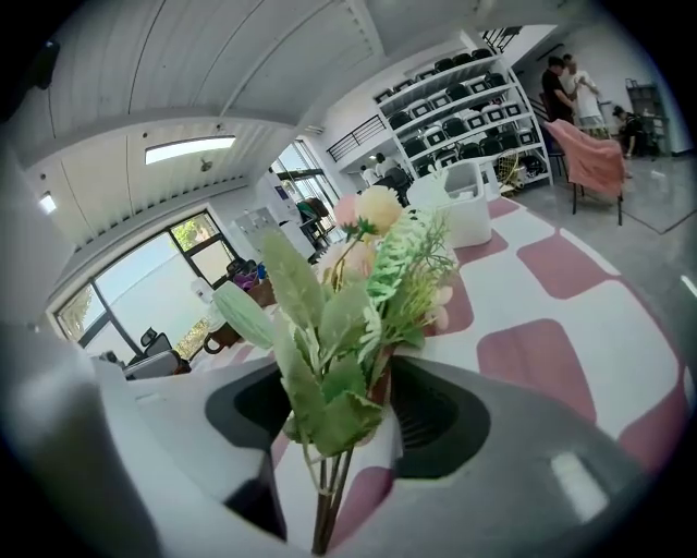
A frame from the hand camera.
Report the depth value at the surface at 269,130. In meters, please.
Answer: Estimated at 2.313 meters.
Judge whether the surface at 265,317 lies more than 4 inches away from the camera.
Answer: yep
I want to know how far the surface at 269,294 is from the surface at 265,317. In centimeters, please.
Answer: Roughly 19.1 centimeters.
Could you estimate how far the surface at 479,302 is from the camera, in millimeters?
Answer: The camera is 115 millimeters from the surface at 479,302.
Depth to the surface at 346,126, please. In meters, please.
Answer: It's about 4.522 meters away.
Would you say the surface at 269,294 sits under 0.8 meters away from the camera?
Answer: yep
